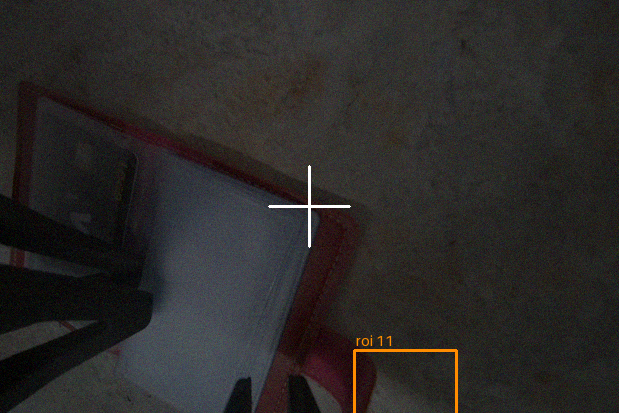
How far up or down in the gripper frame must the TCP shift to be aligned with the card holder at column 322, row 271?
up 0.024 m

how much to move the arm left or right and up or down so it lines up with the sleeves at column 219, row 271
left 0.019 m, then up 0.018 m

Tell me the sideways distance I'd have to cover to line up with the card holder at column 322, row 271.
right 0.021 m

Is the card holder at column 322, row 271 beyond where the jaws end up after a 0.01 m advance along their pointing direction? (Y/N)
Y

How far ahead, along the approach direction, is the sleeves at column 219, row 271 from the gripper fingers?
0.038 m

